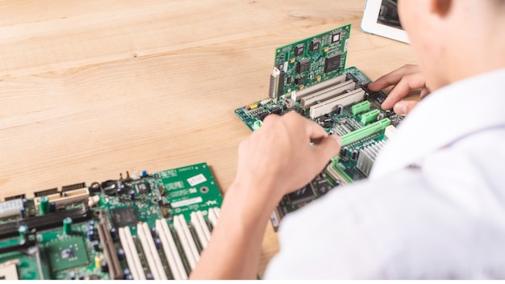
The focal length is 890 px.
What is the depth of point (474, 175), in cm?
75.6
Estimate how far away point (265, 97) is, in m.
1.329
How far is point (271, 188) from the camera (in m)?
1.014
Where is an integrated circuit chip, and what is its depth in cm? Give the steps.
Location: (67, 253)
Edge pixels: (49, 256), (85, 250)
Size in the image = sqrt((85 - 49)^2 + (256 - 250)^2) = 36 px
Physical size ≈ 4.2 cm
Depth = focal length * physical size / size in the image = 890 * 4.2 / 36 = 103.8 cm
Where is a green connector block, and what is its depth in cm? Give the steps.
Location: (365, 131)
Edge pixels: (342, 141), (390, 120)
Size in the image = sqrt((390 - 342)^2 + (141 - 120)^2) = 52 px
Physical size ≈ 7.3 cm
Depth = focal length * physical size / size in the image = 890 * 7.3 / 52 = 124.9 cm
